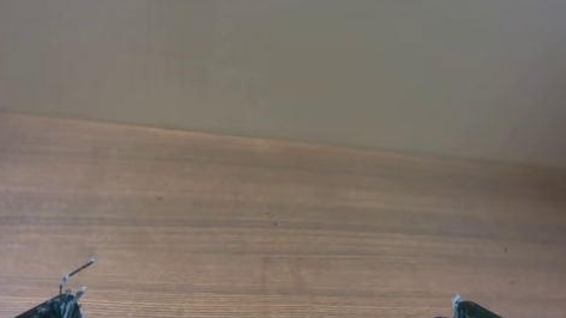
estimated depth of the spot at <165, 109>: 60.1 cm.
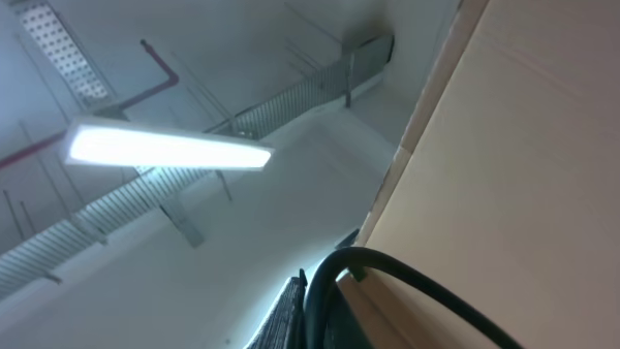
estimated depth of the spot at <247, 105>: 267.3 cm.
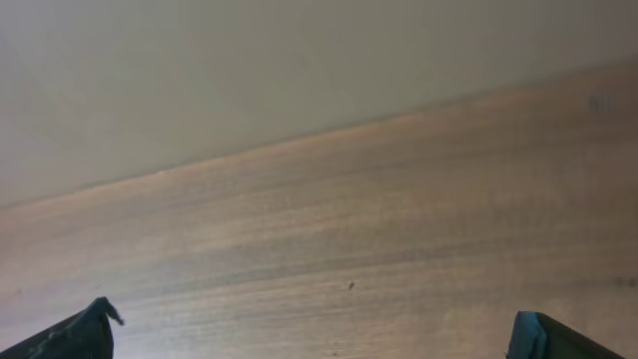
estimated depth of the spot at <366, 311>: 35.3 cm.
